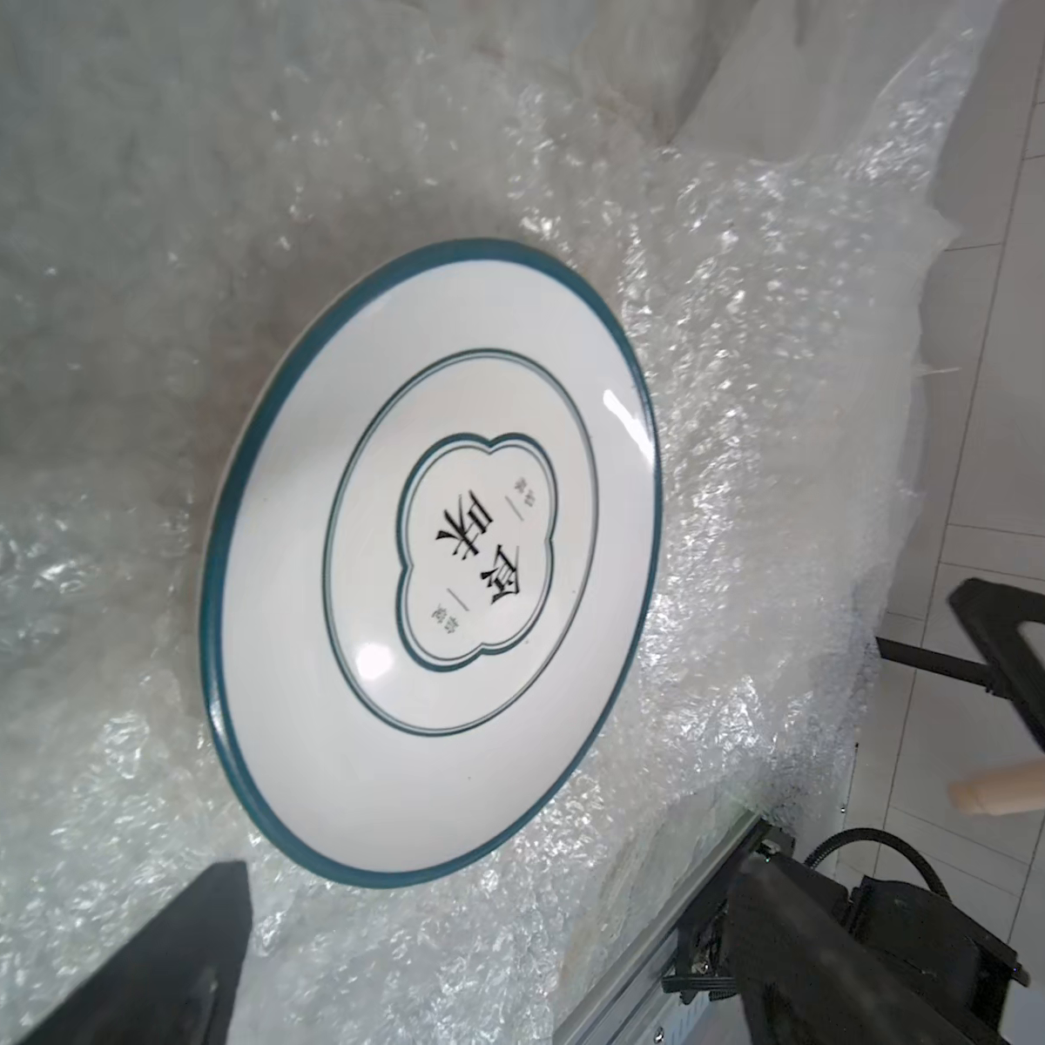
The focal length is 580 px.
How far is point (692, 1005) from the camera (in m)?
0.409
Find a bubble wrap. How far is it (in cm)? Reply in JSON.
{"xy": [22, 219], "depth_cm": 9.8}
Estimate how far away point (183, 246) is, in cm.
11.5
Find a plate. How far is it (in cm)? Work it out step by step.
Location: (434, 542)
Endpoints: (342, 881), (516, 244)
Size in pixels = sqrt((516 - 342)**2 + (881 - 244)**2) = 660 px
Actual size ~ 17.9 cm
Distance from the camera = focal length * actual size / size in pixels = 580 * 17.9 / 660 = 15.7 cm
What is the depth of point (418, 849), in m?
0.191
